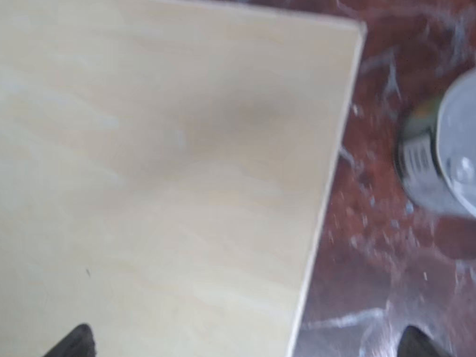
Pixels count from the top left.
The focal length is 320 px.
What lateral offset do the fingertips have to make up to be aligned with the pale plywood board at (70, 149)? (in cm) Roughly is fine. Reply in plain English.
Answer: The lateral shift required before the jaws line up with the pale plywood board at (70, 149) is 11cm left.
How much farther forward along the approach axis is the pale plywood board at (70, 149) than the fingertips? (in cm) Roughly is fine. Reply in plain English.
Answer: The remaining forward travel before the fingers are even with the pale plywood board at (70, 149) is 12cm.
